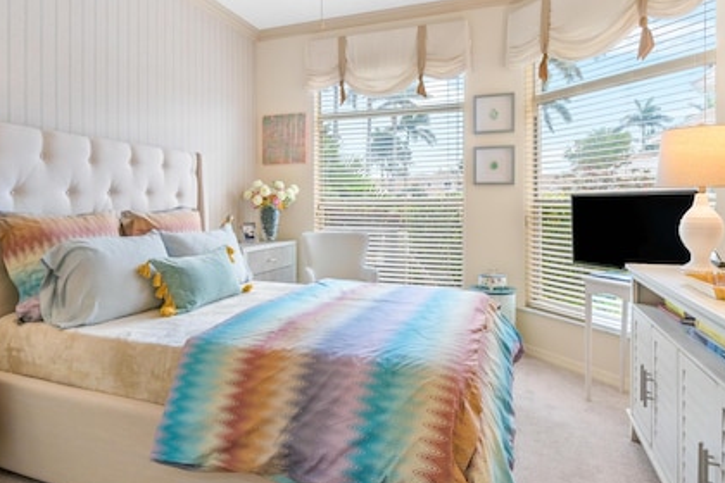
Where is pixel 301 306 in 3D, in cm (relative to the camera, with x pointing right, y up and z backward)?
(-29, -29, -217)

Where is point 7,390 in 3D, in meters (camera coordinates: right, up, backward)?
(-1.48, -0.62, -1.90)

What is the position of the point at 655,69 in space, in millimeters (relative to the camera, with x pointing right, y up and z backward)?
(1781, 1070, -3037)

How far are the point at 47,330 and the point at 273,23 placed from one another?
3.36m

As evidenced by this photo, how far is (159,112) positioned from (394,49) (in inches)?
80.2

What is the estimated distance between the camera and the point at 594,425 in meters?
2.77

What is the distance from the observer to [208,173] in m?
3.85

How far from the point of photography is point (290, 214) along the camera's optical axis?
456cm

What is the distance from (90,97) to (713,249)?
132 inches

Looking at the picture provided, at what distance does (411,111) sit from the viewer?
4.20 metres

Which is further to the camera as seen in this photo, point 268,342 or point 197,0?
point 197,0

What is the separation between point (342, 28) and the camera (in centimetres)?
419

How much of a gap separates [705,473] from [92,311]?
2.23 meters

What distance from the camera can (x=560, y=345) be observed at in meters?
3.74

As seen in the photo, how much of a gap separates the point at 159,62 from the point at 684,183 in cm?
319

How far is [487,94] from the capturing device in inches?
153

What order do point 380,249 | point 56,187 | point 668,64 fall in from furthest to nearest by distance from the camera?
point 380,249
point 668,64
point 56,187

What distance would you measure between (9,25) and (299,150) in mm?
2591

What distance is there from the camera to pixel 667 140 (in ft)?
7.40

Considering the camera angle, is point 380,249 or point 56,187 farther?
point 380,249

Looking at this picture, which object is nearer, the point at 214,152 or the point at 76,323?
the point at 76,323

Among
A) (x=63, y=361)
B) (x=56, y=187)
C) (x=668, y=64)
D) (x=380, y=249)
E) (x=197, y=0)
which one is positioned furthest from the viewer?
(x=380, y=249)

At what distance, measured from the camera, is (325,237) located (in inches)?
158
